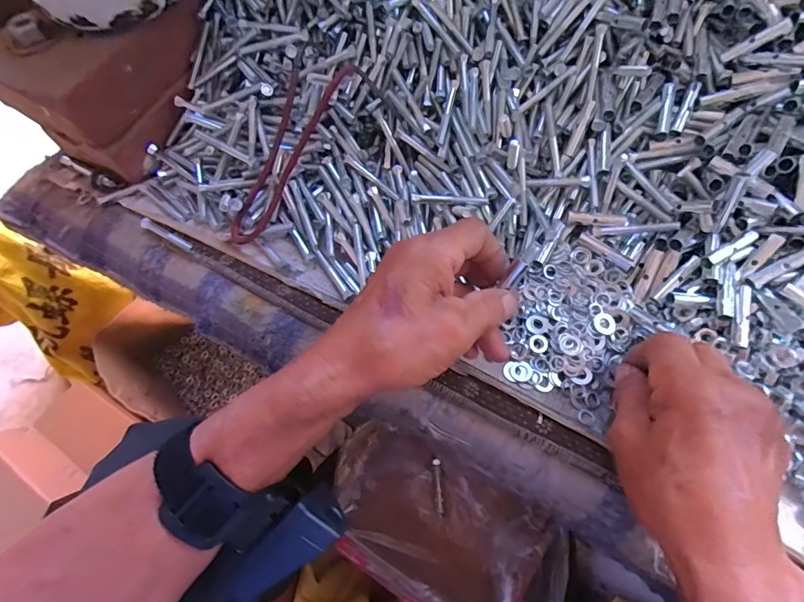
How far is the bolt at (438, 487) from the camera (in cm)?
46.4
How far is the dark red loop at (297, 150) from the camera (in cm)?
34.7
